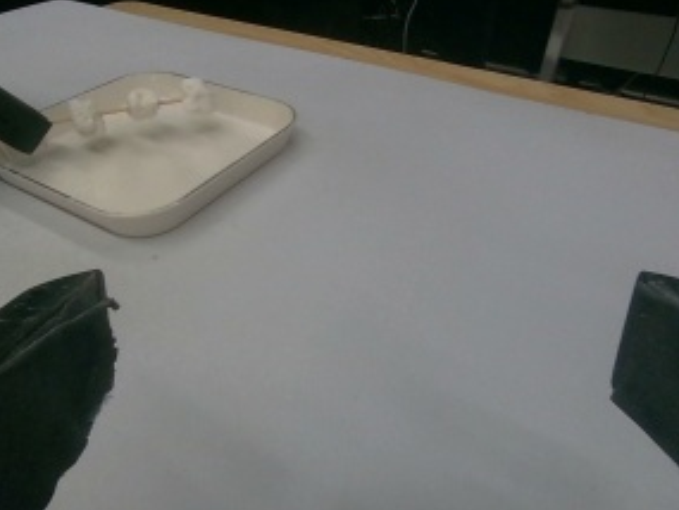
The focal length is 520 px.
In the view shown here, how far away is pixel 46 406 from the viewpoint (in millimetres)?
65

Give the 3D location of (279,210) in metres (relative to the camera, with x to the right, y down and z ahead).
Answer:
(-0.032, -0.023, 0.276)

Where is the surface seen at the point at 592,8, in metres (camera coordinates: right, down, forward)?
(0.700, -0.686, 1.485)

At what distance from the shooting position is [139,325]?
0.689ft

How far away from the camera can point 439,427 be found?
0.180 metres

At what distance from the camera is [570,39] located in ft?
5.095

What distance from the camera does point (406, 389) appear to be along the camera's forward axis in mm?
191

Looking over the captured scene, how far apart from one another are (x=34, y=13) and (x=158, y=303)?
0.523 m

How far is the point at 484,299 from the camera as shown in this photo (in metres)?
0.230

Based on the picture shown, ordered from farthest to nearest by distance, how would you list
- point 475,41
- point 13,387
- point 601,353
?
point 475,41, point 601,353, point 13,387

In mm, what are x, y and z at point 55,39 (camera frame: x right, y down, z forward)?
(-278, -211, 491)

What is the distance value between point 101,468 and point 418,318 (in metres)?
0.131

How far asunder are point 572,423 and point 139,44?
480 mm

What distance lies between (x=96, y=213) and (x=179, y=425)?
0.394 ft

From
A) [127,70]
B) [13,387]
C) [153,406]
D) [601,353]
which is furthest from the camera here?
[127,70]

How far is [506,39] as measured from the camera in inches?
64.97

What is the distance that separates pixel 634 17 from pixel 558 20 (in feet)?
0.617

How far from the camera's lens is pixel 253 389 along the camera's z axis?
189 mm

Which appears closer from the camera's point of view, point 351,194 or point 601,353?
point 601,353

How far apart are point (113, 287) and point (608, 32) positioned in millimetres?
1652

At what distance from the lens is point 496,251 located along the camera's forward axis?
10.05 inches

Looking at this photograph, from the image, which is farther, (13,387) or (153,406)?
(153,406)

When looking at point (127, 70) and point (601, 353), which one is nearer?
point (601, 353)
